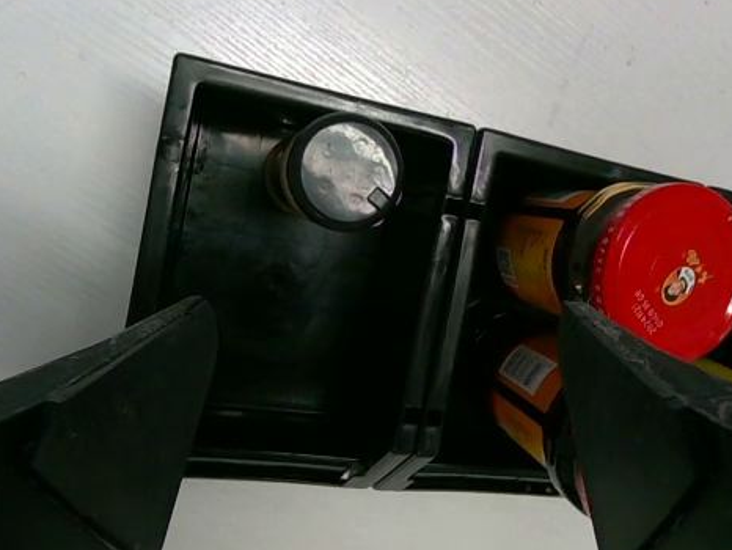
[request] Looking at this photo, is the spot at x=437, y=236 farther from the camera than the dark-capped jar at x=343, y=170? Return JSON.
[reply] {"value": true}
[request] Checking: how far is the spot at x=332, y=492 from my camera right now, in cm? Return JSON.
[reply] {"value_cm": 34.0}
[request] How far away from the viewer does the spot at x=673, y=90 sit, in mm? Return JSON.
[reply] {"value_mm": 354}
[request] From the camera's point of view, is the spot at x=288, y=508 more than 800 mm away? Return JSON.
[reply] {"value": false}
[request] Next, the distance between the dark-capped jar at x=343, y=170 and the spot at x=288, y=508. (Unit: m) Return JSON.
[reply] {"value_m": 0.205}
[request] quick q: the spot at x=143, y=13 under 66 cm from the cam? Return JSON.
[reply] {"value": true}
